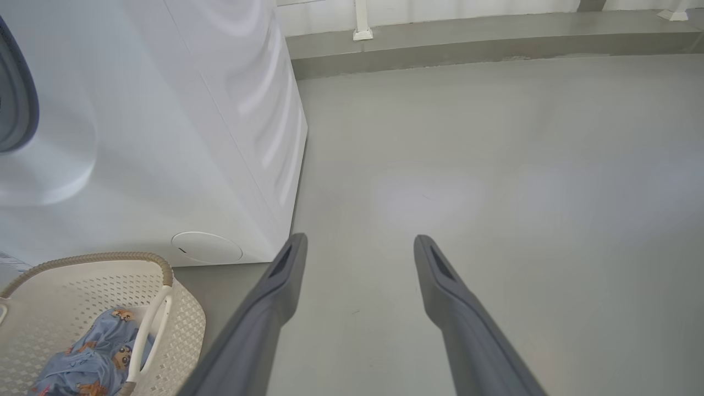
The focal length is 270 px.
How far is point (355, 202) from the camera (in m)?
0.56
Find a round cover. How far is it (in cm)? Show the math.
Location: (206, 247)
Edge pixels: (171, 242), (242, 254)
Apparent size = sqrt((242 - 171)^2 + (254 - 242)^2) = 72 px
True size ≈ 10.8 cm
Distance from the camera = focal length * true size / apparent size = 270 * 10.8 / 72 = 40.5 cm
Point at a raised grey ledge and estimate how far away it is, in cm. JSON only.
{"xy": [494, 33], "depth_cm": 88.7}
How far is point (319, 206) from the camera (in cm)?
56.9
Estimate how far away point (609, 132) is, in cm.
60.4
